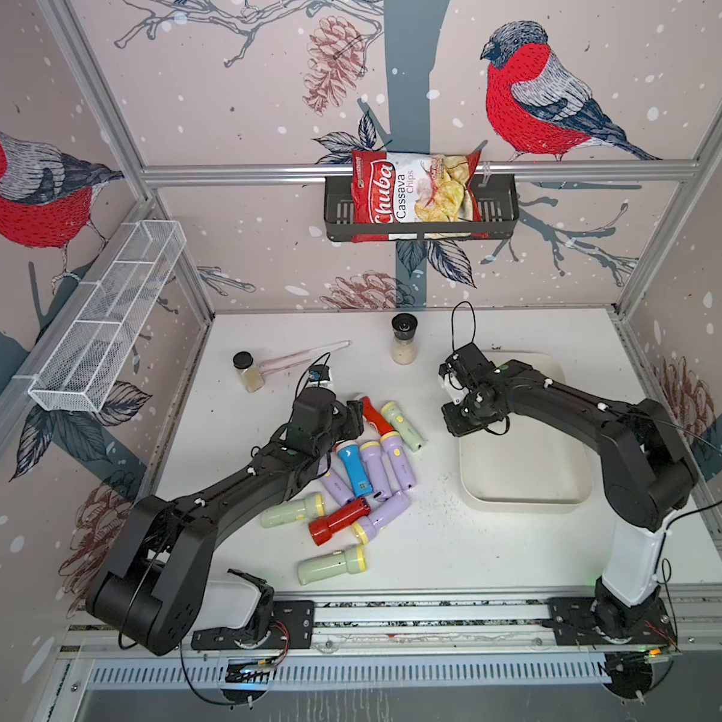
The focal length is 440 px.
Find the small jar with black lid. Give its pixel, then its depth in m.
(252, 376), 1.019 m
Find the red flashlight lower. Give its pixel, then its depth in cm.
(321, 530), 81.7 cm
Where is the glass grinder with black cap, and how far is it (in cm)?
(404, 350), 108.4 cm
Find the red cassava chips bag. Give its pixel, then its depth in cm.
(387, 186), 88.4 cm
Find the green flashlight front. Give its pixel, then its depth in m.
(353, 558), 0.781 m
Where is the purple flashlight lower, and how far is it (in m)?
(382, 514), 0.839 m
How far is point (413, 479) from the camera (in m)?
0.902
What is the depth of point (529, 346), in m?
1.159
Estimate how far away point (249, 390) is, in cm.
105.4
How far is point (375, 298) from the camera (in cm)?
126.0
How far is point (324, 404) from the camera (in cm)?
68.8
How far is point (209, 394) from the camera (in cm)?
106.7
